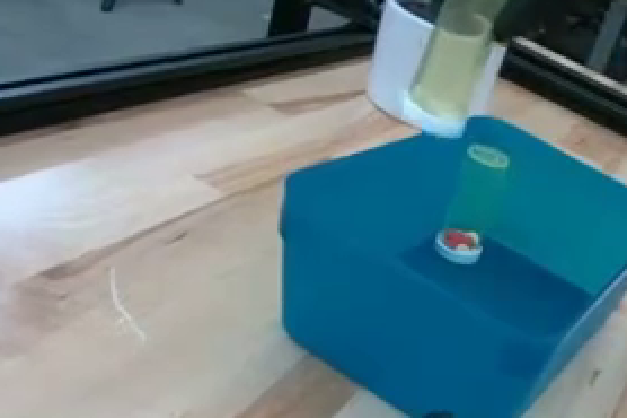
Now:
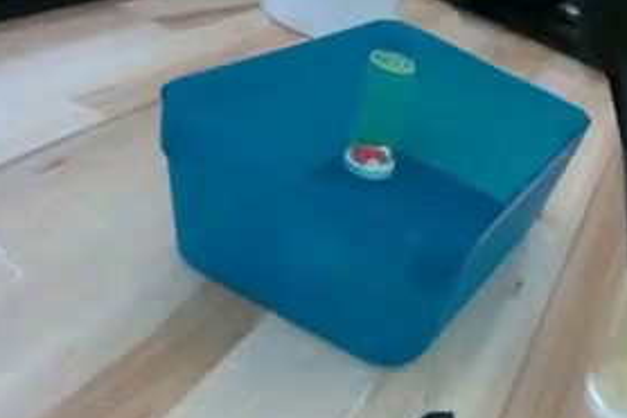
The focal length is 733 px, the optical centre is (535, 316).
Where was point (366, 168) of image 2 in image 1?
[455, 252]
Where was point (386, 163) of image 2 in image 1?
[474, 249]
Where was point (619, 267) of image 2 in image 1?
out of view
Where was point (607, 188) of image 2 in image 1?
out of view
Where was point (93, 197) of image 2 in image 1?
[210, 270]
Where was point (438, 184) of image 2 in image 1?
[521, 270]
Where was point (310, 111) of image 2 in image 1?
[409, 198]
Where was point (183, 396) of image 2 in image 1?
out of view
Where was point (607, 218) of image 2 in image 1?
out of view
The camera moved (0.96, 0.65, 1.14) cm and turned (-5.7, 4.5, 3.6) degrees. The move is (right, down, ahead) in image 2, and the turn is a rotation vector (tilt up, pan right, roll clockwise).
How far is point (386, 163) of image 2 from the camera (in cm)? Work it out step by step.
Match in image 1: (474, 249)
Lens distortion: small
Without the rotation = (474, 249) rotated by (5.7, -4.5, -3.6) degrees = (408, 179)
Shift in x = 408 - 386 = 22 px
Pixels from centre = 408 - 535 = -127 px
Depth = (focal length * move right - pixels from centre * move ahead) / shift = (733 * 0.96 - (-127) * 1.14) / 22 = (703.68 - (-144.78)) / 22 = 848.46 / 22 = 38.6 cm
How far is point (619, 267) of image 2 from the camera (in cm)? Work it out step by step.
Match in image 1: out of view, so can't triangulate
Depth: about 41.1 cm
